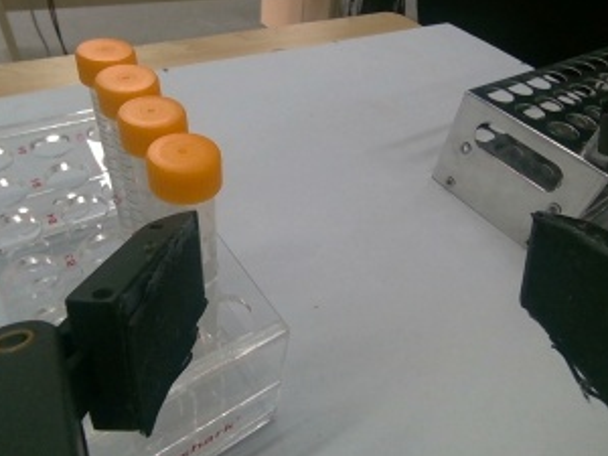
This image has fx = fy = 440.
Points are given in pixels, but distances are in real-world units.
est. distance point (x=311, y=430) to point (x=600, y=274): 15.3 cm.
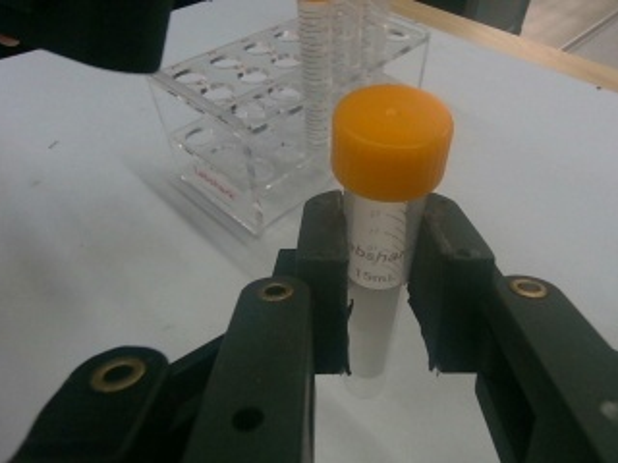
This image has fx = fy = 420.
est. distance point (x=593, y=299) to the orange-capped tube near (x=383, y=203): 19.7 cm.
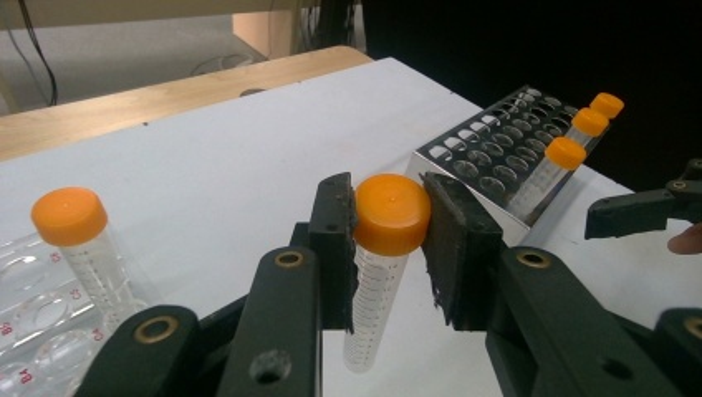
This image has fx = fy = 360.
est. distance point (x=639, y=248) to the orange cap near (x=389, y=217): 39.7 cm.
